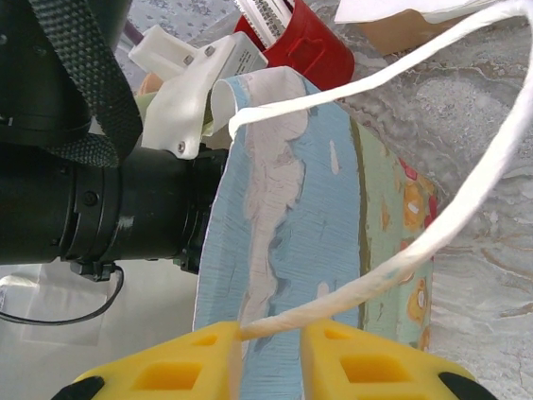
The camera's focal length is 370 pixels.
(1) How much left-right adjustment before the fingers are lined up with the napkin box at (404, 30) (m)?
Solution: 0.138 m to the right
(2) Along the approach vector, what's the offset from the TCP to the napkin box (m)?
Solution: about 0.333 m
(3) Going by the picture from the wrist, should the gripper shift up or shift down to point at the napkin box?
Solution: up
